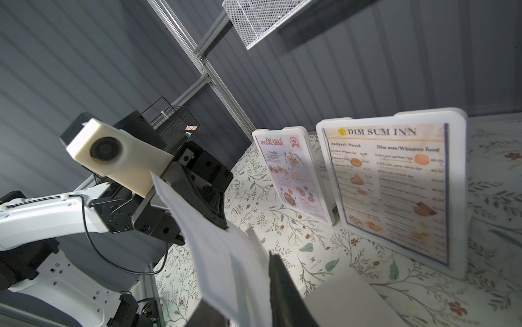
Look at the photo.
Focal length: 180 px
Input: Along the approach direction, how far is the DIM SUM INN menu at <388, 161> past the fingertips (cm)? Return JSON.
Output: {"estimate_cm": 15.5}
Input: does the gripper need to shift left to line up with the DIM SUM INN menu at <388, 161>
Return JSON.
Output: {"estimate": false}
